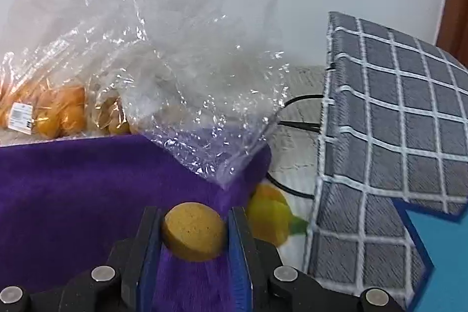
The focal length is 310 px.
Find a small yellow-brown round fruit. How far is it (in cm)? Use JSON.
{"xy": [194, 231], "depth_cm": 10.7}
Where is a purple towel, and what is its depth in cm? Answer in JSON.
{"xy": [29, 218], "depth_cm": 26.0}
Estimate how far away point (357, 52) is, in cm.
26.9
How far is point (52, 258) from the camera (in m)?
0.225
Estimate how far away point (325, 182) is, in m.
0.225
